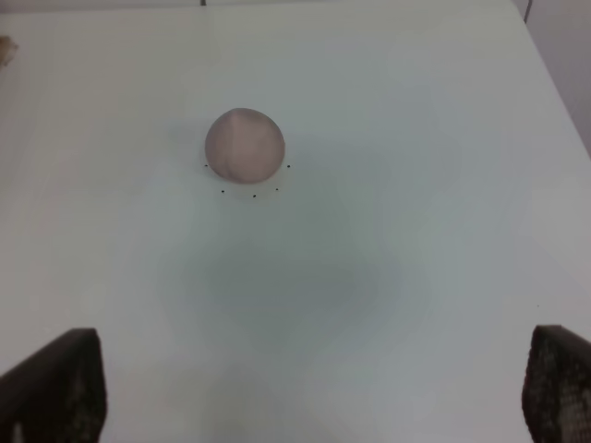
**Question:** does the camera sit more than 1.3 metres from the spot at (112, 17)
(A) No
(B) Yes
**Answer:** A

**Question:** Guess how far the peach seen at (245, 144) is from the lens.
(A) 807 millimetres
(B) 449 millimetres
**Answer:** B

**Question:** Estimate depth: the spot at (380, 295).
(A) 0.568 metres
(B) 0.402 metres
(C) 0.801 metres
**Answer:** B

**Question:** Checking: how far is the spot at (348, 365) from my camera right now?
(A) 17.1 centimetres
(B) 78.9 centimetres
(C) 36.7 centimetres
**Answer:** C

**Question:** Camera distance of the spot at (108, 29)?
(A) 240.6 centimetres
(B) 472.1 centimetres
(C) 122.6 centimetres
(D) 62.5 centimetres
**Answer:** D

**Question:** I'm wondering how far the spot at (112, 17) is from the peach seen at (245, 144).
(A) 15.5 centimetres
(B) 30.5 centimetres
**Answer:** B

